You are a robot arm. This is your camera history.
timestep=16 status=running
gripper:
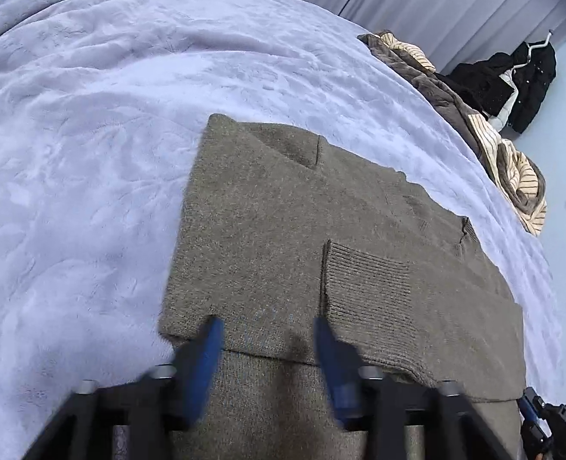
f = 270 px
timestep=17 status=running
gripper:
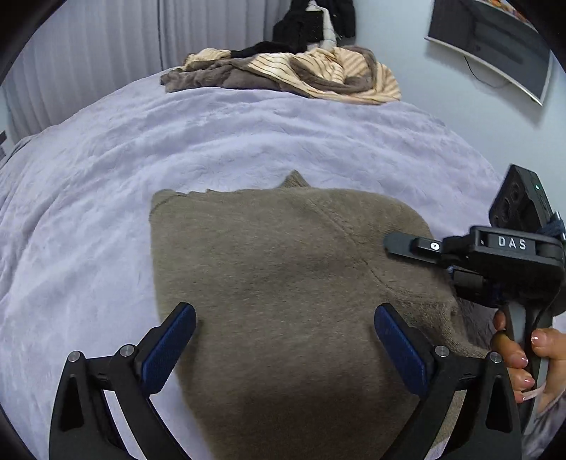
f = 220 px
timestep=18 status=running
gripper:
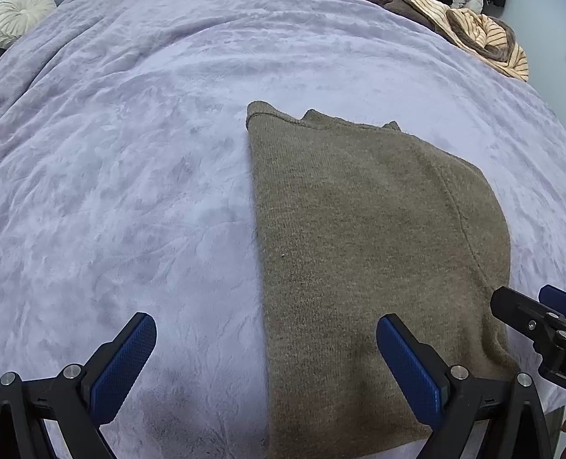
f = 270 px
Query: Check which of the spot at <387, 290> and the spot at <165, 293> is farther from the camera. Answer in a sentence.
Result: I'd go with the spot at <165, 293>.
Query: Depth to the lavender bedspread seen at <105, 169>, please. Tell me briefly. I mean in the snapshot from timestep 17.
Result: Around 253 mm.
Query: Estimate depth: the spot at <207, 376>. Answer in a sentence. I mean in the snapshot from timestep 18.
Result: That's 153 mm.
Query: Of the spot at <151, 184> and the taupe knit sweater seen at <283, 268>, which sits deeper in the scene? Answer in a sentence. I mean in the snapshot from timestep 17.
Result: The spot at <151, 184> is more distant.
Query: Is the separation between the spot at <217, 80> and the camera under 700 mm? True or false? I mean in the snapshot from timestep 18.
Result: true
